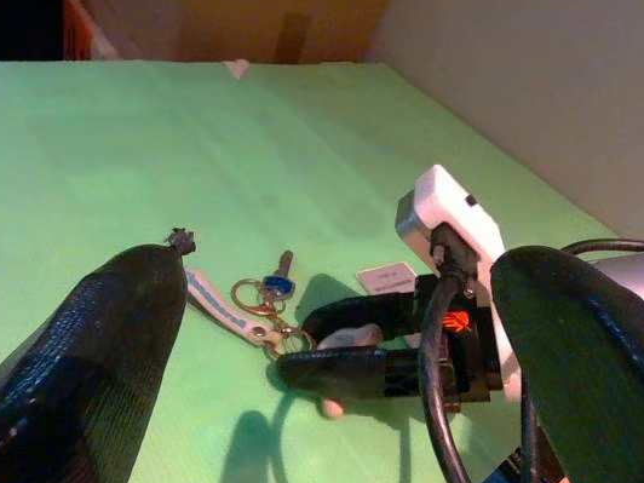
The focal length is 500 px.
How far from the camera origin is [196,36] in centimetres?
56.6

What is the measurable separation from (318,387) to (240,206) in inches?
6.07

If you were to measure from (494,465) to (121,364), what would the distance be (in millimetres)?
251

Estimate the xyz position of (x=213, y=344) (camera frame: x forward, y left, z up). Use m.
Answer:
(0.260, 0.057, -0.054)

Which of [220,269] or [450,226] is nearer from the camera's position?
[450,226]

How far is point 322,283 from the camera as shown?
1.042 feet

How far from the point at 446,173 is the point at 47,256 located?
0.221 meters

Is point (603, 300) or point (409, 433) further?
point (409, 433)

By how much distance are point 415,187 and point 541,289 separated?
0.530 feet

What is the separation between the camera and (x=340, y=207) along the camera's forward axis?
390 mm

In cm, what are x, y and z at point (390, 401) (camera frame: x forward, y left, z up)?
(26.5, -3.6, -8.4)

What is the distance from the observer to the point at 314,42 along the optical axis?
684 millimetres

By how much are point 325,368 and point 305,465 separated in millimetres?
45

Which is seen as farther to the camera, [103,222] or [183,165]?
[183,165]

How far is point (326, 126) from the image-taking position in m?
0.492

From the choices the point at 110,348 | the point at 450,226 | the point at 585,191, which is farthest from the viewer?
the point at 585,191

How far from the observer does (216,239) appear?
0.321m

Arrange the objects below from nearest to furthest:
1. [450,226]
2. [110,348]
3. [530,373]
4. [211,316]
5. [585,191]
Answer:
1. [110,348]
2. [530,373]
3. [450,226]
4. [211,316]
5. [585,191]

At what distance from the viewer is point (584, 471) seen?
7.4cm

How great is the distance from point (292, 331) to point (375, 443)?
0.074 meters

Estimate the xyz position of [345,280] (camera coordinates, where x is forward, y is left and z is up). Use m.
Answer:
(0.326, -0.015, -0.025)

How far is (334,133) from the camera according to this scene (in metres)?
0.484

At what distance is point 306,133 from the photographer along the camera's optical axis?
467mm
